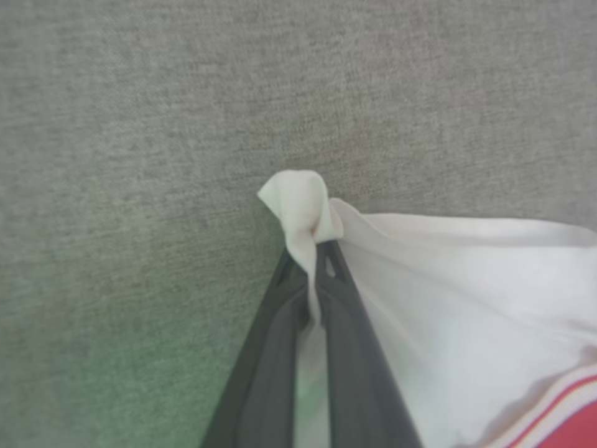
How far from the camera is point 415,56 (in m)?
0.083

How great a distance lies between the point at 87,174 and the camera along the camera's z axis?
8.1cm

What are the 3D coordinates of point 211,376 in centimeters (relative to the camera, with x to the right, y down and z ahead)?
(-2.4, 4.3, 9.0)

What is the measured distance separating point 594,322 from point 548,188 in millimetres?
53

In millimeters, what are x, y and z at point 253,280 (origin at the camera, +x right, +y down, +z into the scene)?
(-12, 16, 87)

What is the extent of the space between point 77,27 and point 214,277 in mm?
73

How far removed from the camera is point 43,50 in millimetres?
79

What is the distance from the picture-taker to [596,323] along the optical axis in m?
0.097

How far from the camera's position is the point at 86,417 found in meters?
0.089

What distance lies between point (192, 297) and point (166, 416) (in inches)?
1.43

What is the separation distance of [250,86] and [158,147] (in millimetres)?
29

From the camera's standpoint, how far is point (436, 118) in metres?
0.085

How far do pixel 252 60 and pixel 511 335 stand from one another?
117 millimetres

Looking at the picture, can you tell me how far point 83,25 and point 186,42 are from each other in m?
0.026

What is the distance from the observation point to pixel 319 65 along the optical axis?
0.082 meters

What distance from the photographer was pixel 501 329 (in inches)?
3.73

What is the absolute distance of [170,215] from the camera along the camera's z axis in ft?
0.273

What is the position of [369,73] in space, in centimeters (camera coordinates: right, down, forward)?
(2.0, -4.2, 8.2)
